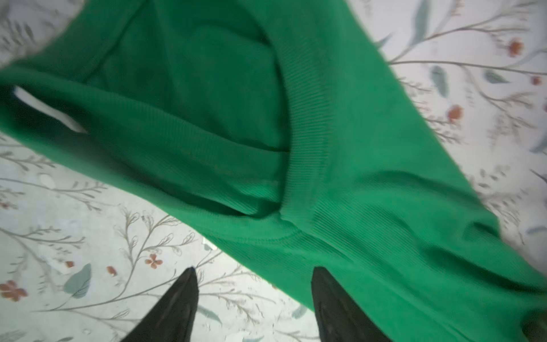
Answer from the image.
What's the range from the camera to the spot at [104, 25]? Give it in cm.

About 11.2 cm

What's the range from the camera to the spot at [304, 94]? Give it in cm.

About 12.2 cm

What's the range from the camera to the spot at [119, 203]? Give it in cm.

About 13.7 cm

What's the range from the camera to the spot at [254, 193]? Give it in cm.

About 13.5 cm

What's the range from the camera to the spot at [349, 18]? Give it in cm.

About 12.0 cm

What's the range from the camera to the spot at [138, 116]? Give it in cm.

About 11.7 cm

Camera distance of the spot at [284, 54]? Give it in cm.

About 11.9 cm

